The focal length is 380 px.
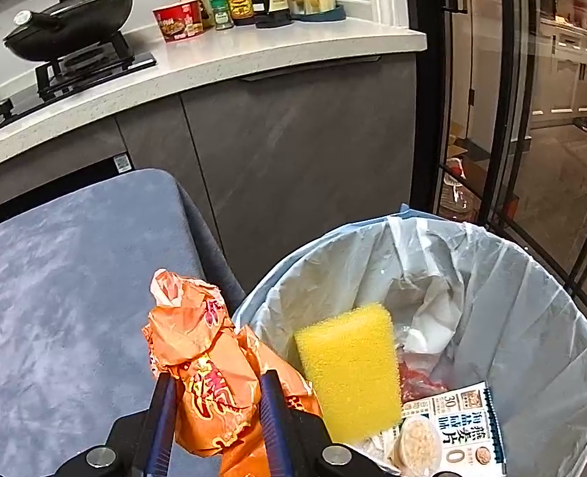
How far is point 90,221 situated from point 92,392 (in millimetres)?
212

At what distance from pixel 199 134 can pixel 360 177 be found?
1.266 feet

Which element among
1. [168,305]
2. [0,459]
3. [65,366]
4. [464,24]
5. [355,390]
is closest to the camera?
[168,305]

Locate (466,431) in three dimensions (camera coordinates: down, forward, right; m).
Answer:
(0.162, 0.284, 0.164)

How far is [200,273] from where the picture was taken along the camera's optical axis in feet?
0.959

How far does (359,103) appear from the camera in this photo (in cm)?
75.7

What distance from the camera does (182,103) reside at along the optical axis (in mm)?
621

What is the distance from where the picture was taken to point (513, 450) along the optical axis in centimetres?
24.1

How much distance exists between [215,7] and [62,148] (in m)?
0.592

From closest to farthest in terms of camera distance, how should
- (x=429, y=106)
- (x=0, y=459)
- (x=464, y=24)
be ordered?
1. (x=0, y=459)
2. (x=464, y=24)
3. (x=429, y=106)

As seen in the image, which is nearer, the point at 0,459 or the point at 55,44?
the point at 0,459

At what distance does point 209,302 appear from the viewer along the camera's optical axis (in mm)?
117

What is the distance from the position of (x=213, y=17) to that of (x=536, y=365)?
1120mm

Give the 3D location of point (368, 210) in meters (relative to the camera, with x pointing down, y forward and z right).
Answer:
(-0.071, 0.942, 0.188)

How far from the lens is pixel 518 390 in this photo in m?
0.265

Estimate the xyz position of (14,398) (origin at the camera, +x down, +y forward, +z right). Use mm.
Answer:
(108, 194, -190)

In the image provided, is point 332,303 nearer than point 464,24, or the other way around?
point 332,303

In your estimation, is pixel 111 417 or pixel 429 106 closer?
pixel 111 417

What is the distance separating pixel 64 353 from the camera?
225mm

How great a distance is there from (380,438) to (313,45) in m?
0.628

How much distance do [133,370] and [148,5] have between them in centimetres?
110.7

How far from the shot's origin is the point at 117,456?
0.063 m

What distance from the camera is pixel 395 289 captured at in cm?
31.3
